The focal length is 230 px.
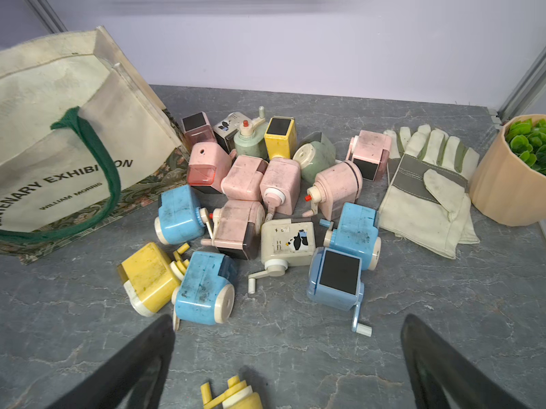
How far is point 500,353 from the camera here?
0.275m

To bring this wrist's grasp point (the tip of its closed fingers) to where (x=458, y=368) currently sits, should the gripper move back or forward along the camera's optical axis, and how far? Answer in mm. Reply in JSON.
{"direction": "back", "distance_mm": 31}

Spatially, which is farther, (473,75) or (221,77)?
(221,77)

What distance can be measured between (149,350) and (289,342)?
272 millimetres

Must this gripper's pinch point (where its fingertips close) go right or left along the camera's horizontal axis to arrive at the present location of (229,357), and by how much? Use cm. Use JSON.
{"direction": "left", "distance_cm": 6.3}

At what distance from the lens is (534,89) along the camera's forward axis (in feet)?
1.448

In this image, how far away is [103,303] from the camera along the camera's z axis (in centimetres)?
37.6

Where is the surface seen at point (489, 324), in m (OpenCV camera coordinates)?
(0.288, 0.149, 0.292)

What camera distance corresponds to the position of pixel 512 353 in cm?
27.4

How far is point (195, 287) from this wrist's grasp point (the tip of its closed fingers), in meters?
0.250

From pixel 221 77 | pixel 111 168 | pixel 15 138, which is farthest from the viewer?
pixel 221 77

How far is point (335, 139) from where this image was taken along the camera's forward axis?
1.700 feet

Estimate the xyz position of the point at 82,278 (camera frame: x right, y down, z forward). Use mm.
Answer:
(-318, 115, 403)

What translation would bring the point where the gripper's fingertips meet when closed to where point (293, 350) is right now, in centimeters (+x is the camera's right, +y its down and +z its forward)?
(2.3, 13.3, 21.2)

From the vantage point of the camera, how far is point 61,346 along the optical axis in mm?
350

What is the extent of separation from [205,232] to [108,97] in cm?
22.7

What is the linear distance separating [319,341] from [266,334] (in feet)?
0.242

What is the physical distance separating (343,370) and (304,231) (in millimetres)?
174

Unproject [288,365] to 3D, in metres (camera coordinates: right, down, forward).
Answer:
(0.021, 0.195, 0.301)

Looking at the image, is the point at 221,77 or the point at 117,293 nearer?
the point at 117,293

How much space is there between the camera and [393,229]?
370mm

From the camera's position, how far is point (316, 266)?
29.5 cm

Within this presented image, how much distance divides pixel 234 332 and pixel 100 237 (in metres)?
0.308

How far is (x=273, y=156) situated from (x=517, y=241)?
1.403 feet

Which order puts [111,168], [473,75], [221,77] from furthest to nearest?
[221,77] → [473,75] → [111,168]

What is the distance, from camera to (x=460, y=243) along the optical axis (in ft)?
1.160

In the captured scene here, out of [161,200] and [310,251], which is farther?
[161,200]
